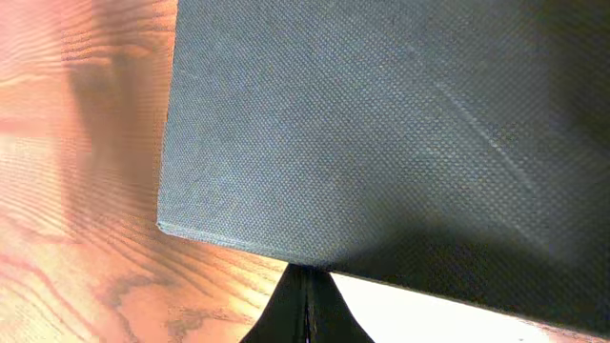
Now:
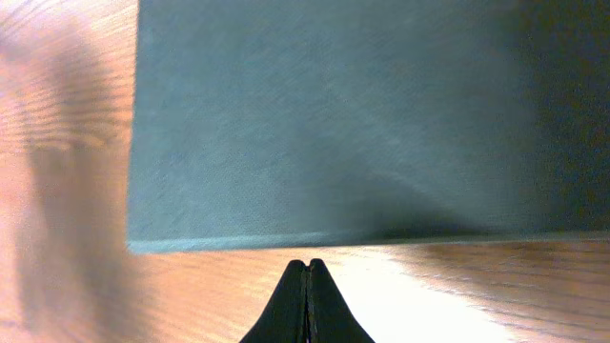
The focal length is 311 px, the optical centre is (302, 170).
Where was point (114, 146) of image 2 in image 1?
[160, 55]
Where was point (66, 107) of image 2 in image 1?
[105, 19]
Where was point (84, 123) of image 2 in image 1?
[125, 33]
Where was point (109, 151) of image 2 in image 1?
[154, 60]
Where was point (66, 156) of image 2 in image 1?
[106, 71]
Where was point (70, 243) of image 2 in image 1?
[114, 160]
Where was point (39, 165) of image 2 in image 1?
[79, 83]
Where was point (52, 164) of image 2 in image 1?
[93, 81]
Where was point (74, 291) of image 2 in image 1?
[121, 207]
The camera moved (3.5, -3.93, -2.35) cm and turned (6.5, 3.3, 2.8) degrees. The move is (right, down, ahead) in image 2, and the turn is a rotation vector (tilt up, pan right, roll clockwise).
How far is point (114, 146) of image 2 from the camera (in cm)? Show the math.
Match in image 1: (160, 55)
Lens distortion: small
With the camera's turn undone = (160, 55) rotated by (-6.5, -3.3, -2.8) degrees = (138, 98)
Parallax in y = 98 − 146 = -48 px
Pixels from centre = 98 − 170 = -72 px
Depth = (focal length × move down − pixels from centre × move ahead) / parallax = (311 × (-3.93) − (-72) × (-2.35)) / (-48) = (-1222.23 − 169.2) / (-48) = -1391.43 / (-48) = 29.0 cm
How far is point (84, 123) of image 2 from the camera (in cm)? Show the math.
Match in image 1: (125, 33)
Lens distortion: small
With the camera's turn undone = (125, 33) rotated by (-6.5, -3.3, -2.8) degrees = (103, 78)
Parallax in y = 78 − 123 = -45 px
Pixels from centre = 78 − 170 = -92 px
Depth = (focal length × move down − pixels from centre × move ahead) / parallax = (311 × (-3.93) − (-92) × (-2.35)) / (-45) = (-1222.23 − 216.2) / (-45) = -1438.43 / (-45) = 32.0 cm
